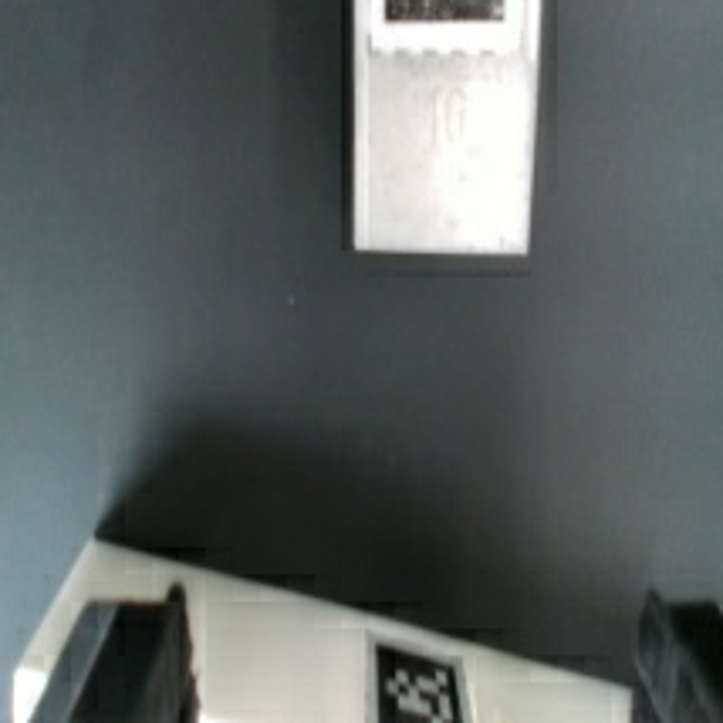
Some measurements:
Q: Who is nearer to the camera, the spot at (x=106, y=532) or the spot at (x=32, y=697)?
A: spot at (x=32, y=697)
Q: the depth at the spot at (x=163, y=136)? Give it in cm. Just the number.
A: 11.9
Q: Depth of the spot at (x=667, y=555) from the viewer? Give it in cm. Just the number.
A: 13.5
